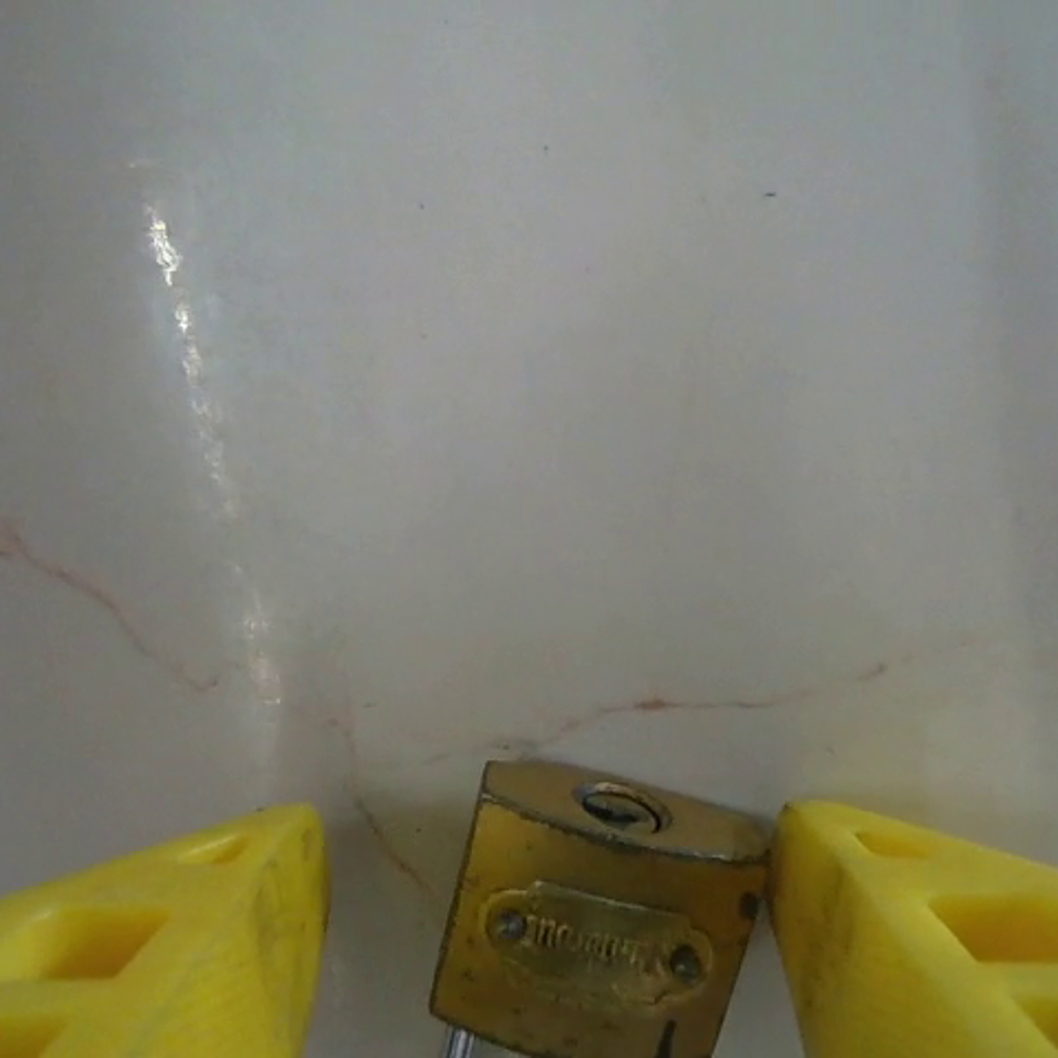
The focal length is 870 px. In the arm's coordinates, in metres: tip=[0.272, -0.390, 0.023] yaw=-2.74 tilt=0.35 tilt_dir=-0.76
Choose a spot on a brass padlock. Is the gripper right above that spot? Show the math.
Brass padlock: at (607, 902)
Where the gripper would land: (551, 850)
Offset right in the picture ≈ 0.007 m
Offset up in the picture ≈ 0.000 m
Picture right, in the arm's axes = (cos(yaw), sin(yaw)) = (cos(-2.74), sin(-2.74)) = (-0.920, -0.391)
Picture up, in the arm's axes = (-sin(yaw), cos(yaw)) = (0.391, -0.920)
Move = offset right · picture right + offset up · picture up = 0.007 · (-0.920, -0.391) + 0.000 · (0.391, -0.920) = (-0.006, -0.003) m
New position = tip + move = (0.272, -0.390) + (-0.006, -0.003) = (0.266, -0.393) m
Distance to move = √((-0.006)² + (-0.003)²) = 0.007 m
Lined up (within 0.02 m)? 0.007 < 0.02, so yes
